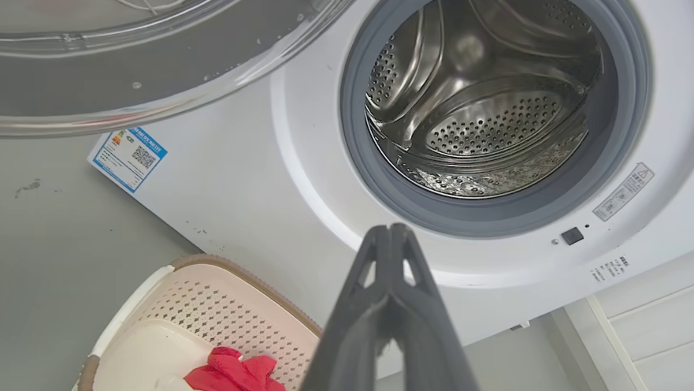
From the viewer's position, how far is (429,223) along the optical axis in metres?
0.530

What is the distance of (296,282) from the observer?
62.8 centimetres

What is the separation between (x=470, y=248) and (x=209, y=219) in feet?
1.263

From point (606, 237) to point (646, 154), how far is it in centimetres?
12.3

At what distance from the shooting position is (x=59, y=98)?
266 millimetres

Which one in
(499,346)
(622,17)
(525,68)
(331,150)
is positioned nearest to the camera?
(622,17)

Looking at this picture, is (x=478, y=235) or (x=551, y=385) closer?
(x=478, y=235)

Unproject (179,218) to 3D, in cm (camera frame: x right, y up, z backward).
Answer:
(-24.9, -3.6, -61.3)

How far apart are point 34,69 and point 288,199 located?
0.313 metres

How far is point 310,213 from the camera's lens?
1.783 feet

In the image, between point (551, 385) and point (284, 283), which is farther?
point (551, 385)

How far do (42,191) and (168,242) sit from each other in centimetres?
17.1

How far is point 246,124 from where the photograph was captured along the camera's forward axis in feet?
1.624

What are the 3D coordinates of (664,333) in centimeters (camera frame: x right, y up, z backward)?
(132.9, -57.8, -142.7)

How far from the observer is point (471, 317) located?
582 mm

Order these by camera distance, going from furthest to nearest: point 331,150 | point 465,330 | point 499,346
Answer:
point 499,346 → point 465,330 → point 331,150

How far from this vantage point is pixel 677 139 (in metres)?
0.388

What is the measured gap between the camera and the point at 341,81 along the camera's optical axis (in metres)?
0.459

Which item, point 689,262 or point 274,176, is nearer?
point 274,176

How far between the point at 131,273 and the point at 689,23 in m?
0.729

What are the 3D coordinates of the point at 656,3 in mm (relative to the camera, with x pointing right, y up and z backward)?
(292, 184, -333)

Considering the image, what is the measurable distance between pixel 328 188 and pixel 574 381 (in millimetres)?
1573

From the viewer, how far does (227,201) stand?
570 millimetres
